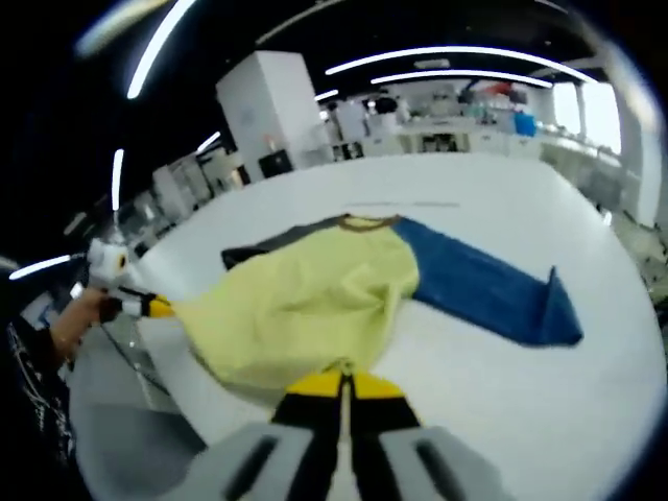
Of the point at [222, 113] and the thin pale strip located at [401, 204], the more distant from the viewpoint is the point at [222, 113].
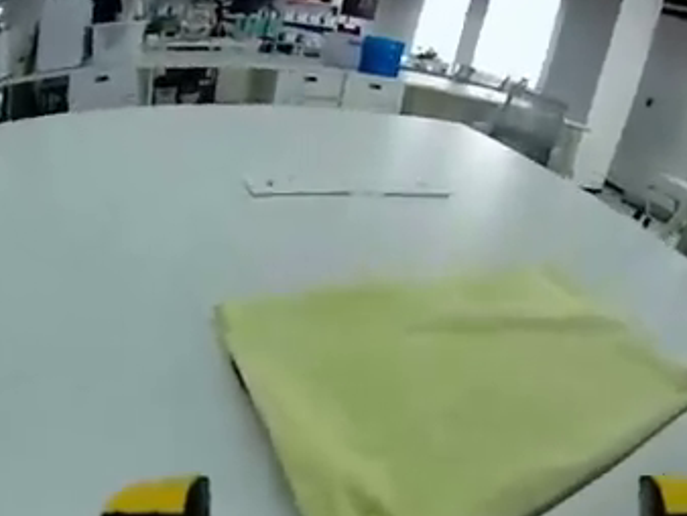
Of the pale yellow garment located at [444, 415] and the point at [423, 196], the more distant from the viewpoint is the point at [423, 196].
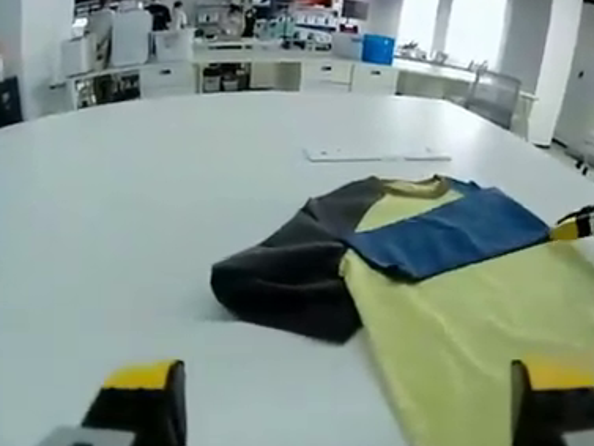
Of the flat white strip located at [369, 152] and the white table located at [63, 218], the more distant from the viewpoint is the flat white strip.
